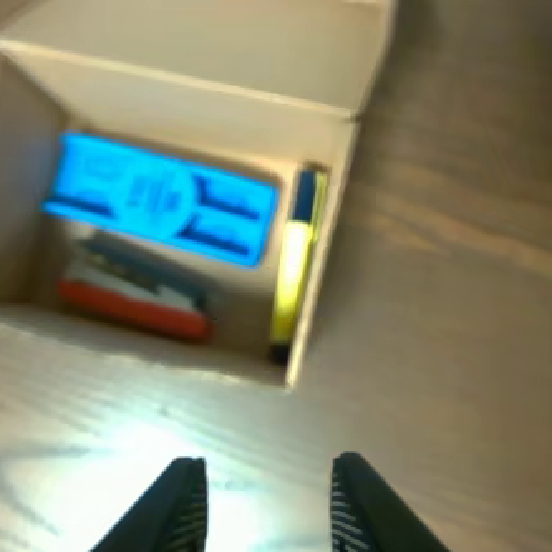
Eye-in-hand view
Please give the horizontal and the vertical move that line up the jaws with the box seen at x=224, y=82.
left: 2.1 cm, then up: 5.7 cm
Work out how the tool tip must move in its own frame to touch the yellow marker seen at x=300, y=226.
right: 2.0 cm, then down: 2.7 cm, then forward: 24.6 cm
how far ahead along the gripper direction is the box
21.1 cm
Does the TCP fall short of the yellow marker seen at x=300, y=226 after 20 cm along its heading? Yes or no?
yes
